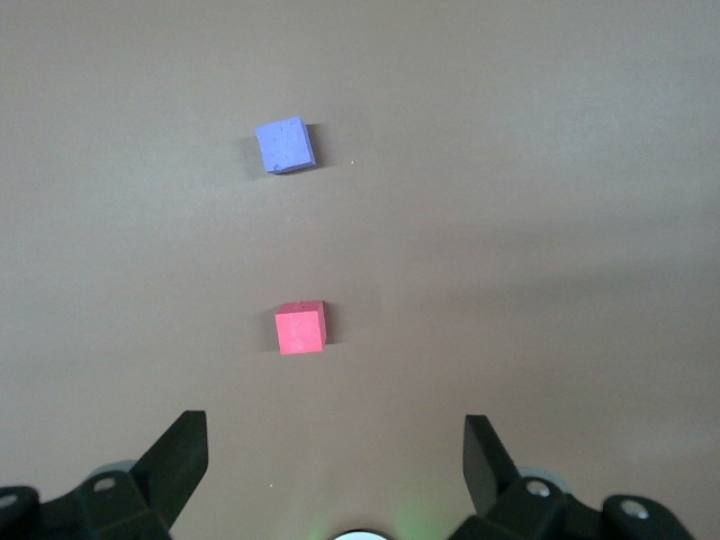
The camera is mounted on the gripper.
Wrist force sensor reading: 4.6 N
From this vantage point, how far off is the surface at x=371, y=138?
Answer:
0.618 meters
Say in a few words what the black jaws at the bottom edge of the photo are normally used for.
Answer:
Gripping and picking up objects
How far into the scene is the purple cube at x=284, y=145, counting from the camera?
Answer:
0.565 meters
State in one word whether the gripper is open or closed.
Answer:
Open
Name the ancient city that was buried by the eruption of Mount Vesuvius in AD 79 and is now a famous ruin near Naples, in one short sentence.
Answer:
The city was Pompeii.
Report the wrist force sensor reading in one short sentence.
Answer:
The wrist force sensor reads 4.6 N.
If you measured from the camera, would the red-pink cube at x=300, y=330 or the surface at x=305, y=479 be closer?
Answer:
the red-pink cube at x=300, y=330
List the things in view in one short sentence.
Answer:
A blue cube and a pink cube are on a plain grey surface, with two black gripper fingers at the bottom edge.
